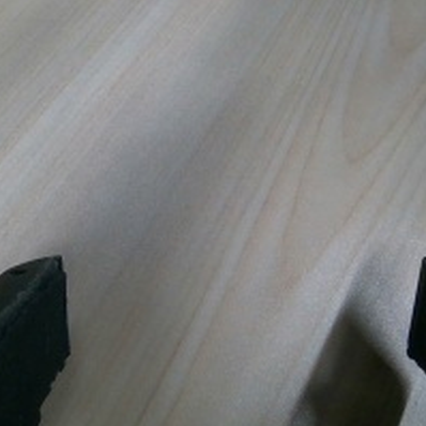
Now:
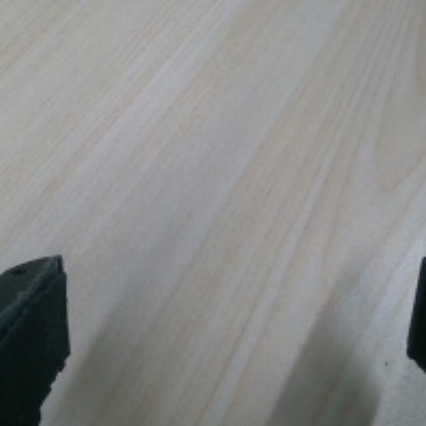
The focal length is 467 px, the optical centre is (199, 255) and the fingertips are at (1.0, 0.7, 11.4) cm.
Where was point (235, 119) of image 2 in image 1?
[192, 87]
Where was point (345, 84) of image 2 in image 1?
[312, 47]
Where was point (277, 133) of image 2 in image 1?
[236, 101]
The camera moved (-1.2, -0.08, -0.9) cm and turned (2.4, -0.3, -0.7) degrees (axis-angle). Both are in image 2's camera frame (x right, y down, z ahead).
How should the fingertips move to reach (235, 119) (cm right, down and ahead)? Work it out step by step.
Match in image 1: (192, 87)
Lens distortion: small
Without the rotation = (192, 87) rotated by (-2.4, 0.3, 0.7) degrees = (196, 109)
Shift in x = 196 - 235 = -39 px
Pixels from centre = 196 - 199 = -3 px
Depth = (focal length × move right - pixels from centre × move ahead) / shift = (467 × (-1.2) - (-3) × (-0.9)) / (-39) = (-560.4 - 2.7) / (-39) = -563.1 / (-39) = 14.4 cm
Right of the camera = (x - centre x) × depth / focal length = (235 - 199) × 14.4 / 467 = 1.1 cm
Down from the camera = (y - centre y) × depth / focal length = (119 - 255) × 14.4 / 467 = -4.2 cm
Offset = (right, down, depth) - fingertips = (1.1, -4.2, 14.4) - (1.0, 0.7, 11.4) = (0.1, -4.9, 3.0) cm
Between the fingers? no
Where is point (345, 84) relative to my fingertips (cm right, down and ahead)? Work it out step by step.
Match in image 1: (312, 47)
Lens distortion: small
Without the rotation = (312, 47) rotated by (-2.4, 0.3, 0.7) degrees = (315, 71)
Shift in x = 315 - 345 = -30 px
Pixels from centre = 315 - 199 = 116 px
Depth = (focal length × move right - pixels from centre × move ahead) / shift = (467 × (-1.2) - 116 × (-0.9)) / (-30) = (-560.4 - (-104.4)) / (-30) = -456 / (-30) = 15.2 cm
Right of the camera = (x - centre x) × depth / focal length = (345 - 199) × 15.2 / 467 = 4.8 cm
Down from the camera = (y - centre y) × depth / focal length = (84 - 255) × 15.2 / 467 = -5.6 cm
Offset = (right, down, depth) - fingertips = (4.8, -5.6, 15.2) - (1.0, 0.7, 11.4) = (3.8, -6.3, 3.8) cm
Between the fingers? no
